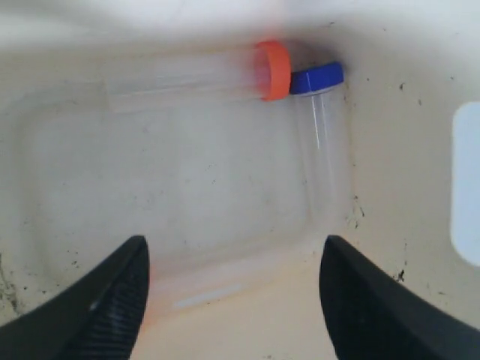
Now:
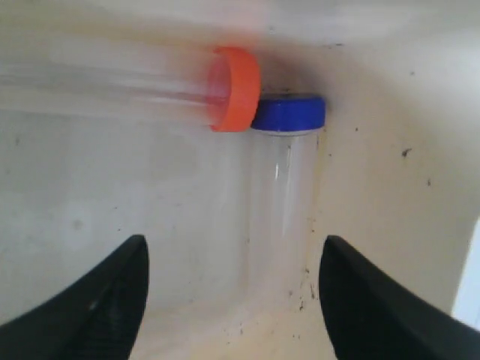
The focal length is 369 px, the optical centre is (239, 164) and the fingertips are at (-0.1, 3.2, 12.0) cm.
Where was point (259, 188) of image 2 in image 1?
[305, 138]
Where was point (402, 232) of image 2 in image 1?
[413, 145]
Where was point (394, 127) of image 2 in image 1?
[391, 70]
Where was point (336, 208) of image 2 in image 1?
[366, 143]
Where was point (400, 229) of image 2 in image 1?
[412, 143]
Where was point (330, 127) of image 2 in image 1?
[350, 83]
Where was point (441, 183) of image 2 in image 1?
[427, 100]
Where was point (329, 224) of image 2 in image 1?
[364, 158]
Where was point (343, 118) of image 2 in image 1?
[357, 73]
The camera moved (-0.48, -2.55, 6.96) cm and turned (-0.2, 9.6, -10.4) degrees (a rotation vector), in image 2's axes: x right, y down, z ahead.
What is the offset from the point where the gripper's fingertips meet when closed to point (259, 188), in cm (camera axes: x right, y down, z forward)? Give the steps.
Same point in image 1: (305, 138)
Lens distortion: small
Corrected for the turn = (305, 138) rotated by (0.2, -9.6, 10.4) degrees = (246, 144)
Shift in y = 144 - 188 = -44 px
Pixels from centre = 144 - 164 = -20 px
Depth = (focal length * move down - pixels from centre * move ahead) / shift = (369 * (-2.55) - (-20) * 6.96) / (-44) = (-940.95 - (-139.2)) / (-44) = -801.75 / (-44) = 18.2 cm
Right of the camera = (x - centre x) * depth / focal length = (259 - 239) * 18.2 / 369 = 1.0 cm
Down from the camera = (y - centre y) * depth / focal length = (188 - 164) * 18.2 / 369 = 1.2 cm
Offset = (right, down, depth) - fingertips = (1.0, 1.2, 18.2) - (-0.1, 3.2, 12.0) = (1.1, -2.0, 6.2) cm
Would the fingertips close on that exact spot? no
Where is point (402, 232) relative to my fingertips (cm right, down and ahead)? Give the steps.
Same point in image 1: (413, 145)
Lens distortion: small
Corrected for the turn = (413, 145) rotated by (0.2, -9.6, 10.4) degrees = (343, 169)
Shift in y = 169 - 232 = -63 px
Pixels from centre = 169 - 164 = 5 px
Depth = (focal length * move down - pixels from centre * move ahead) / shift = (369 * (-2.55) - 5 * 6.96) / (-63) = (-940.95 - 34.8) / (-63) = -975.75 / (-63) = 15.5 cm
Right of the camera = (x - centre x) * depth / focal length = (402 - 239) * 15.5 / 369 = 6.8 cm
Down from the camera = (y - centre y) * depth / focal length = (232 - 164) * 15.5 / 369 = 2.9 cm
Offset = (right, down, depth) - fingertips = (6.8, 2.9, 15.5) - (-0.1, 3.2, 12.0) = (6.9, -0.3, 3.5) cm
Would the fingertips close on that exact spot? no
